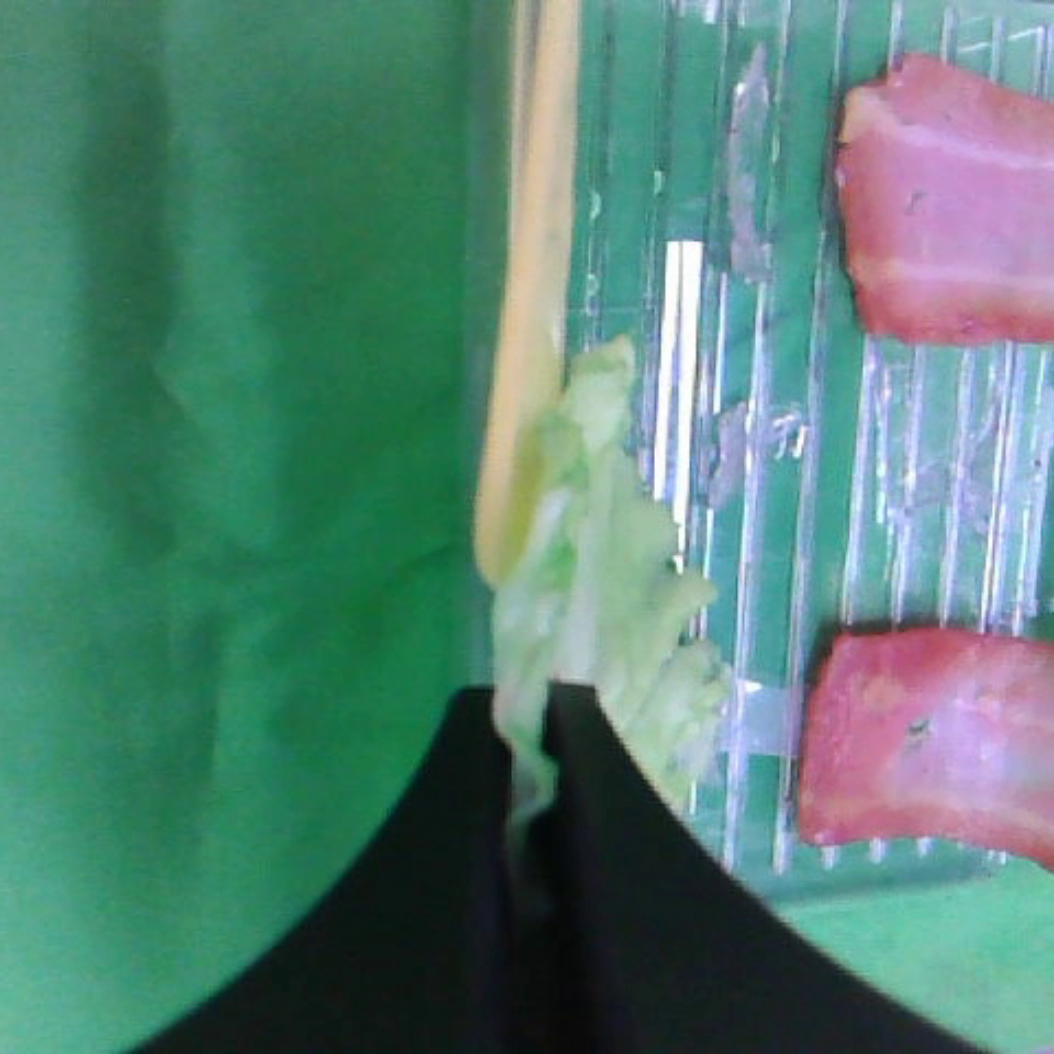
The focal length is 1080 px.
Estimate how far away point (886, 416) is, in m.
0.205
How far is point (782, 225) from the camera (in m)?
0.193
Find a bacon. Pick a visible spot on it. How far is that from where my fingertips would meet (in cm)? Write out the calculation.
Where the fingertips would meet: pixel (513, 763), depth ≈ 12.1 cm
Bacon: pixel (1008, 214), depth ≈ 19.9 cm
Forward = object depth − fingertip depth = 19.9 − 12.1 = 7.8 cm
Right of the fingertips ≈ 9.0 cm
Down from the fingertips ≈ -8.0 cm
Distance = √(forward² + right² + down²) = √(7.8² + 9.0² + (-8.0)²) = 14.3 cm
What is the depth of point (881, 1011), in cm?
6.2
